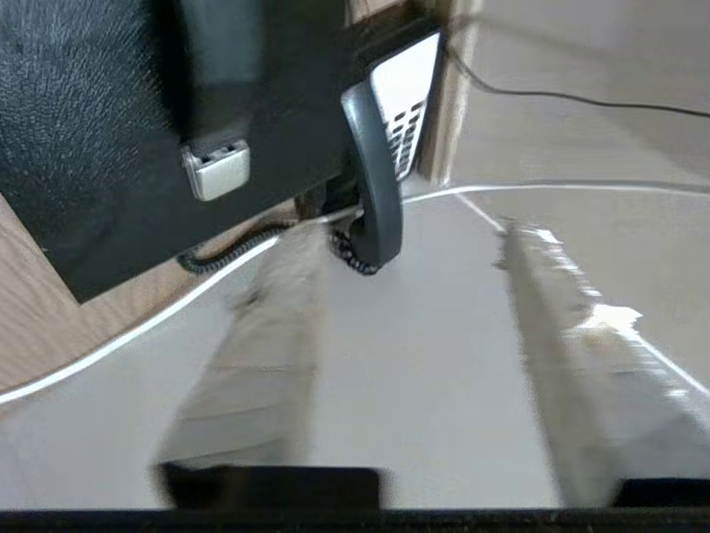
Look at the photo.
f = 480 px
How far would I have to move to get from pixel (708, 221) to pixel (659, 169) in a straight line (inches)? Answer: 2.2 inches.
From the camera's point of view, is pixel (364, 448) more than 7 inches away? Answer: Yes.
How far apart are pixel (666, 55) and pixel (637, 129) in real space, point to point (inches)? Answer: 2.3 inches.
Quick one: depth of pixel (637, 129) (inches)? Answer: 13.8 inches.
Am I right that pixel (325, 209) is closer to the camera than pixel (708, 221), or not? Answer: No.
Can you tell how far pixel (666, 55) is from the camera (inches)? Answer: 12.0 inches.
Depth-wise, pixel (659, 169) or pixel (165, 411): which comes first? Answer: Pixel (659, 169).
